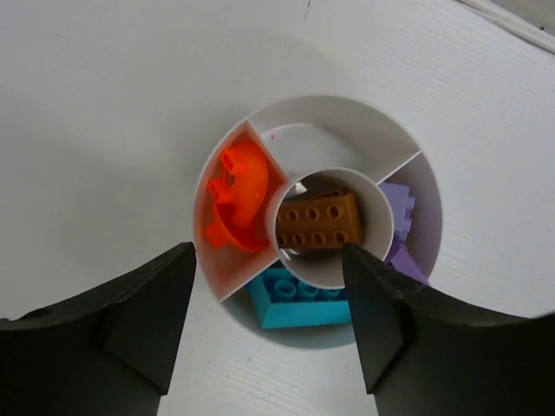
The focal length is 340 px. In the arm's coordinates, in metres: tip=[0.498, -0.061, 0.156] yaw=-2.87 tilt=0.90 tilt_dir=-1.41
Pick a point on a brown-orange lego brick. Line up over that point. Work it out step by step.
Brown-orange lego brick: at (324, 221)
Spot straight below the gripper: (257, 239)
Offset right in the picture ≈ 0.040 m
Offset up in the picture ≈ 0.011 m
Picture right, in the arm's axes = (cos(yaw), sin(yaw)) = (cos(-2.87), sin(-2.87)) = (-0.963, -0.268)
Picture up, in the arm's axes = (-sin(yaw), cos(yaw)) = (0.268, -0.963)
Move = offset right * picture right + offset up * picture up = 0.040 * (-0.963, -0.268) + 0.011 * (0.268, -0.963) = (-0.036, -0.021) m
Goal = tip + move = (0.498, -0.061) + (-0.036, -0.021) = (0.462, -0.082) m
Distance to move = sqrt((-0.036)^2 + (-0.021)^2) = 0.042 m
Already lined up (within 0.02 m)? 0.042 >= 0.02, so no
